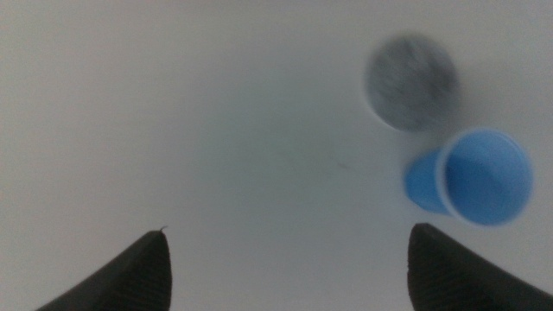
Operator: How far is the cup displaced sideways from the gripper fingers in inches? Number only. Count right as positive.
Robot: 5.8
Operator: Give me the depth of the cup. (in inches) Number only.
Robot: 11.9
